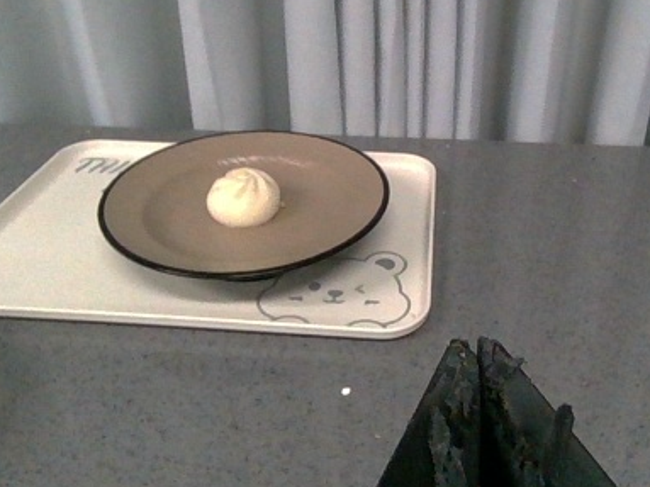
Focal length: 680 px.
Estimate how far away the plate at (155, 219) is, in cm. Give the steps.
Actual size ≈ 22.0 cm
Edges: (99, 205), (386, 205)
Apparent size = 386 − 99 = 287 px
Depth = focal length × actual size ÷ apparent size = 680 × 22.0 ÷ 287 = 52.1 cm
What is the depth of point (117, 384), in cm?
41.4
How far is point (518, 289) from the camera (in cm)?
50.8
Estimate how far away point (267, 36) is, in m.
0.713
